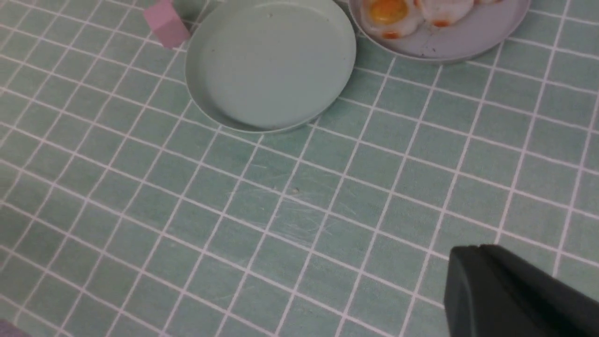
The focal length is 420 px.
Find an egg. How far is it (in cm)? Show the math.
Pixel: (391, 17)
Endpoints: (361, 19), (423, 19)
Size in pixels = 423 - 361 = 62 px
True size ≈ 6.6 cm
Distance = focal length * true size / size in pixels = 420 * 6.6 / 62 = 44.7 cm
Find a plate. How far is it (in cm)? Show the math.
Pixel: (271, 56)
Endpoints: (185, 66), (353, 66)
Size in pixels = 353 - 185 = 168 px
True size ≈ 18.5 cm
Distance = focal length * true size / size in pixels = 420 * 18.5 / 168 = 46.2 cm
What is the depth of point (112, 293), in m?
0.414
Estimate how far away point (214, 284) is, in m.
0.398
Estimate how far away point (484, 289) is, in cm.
8.8
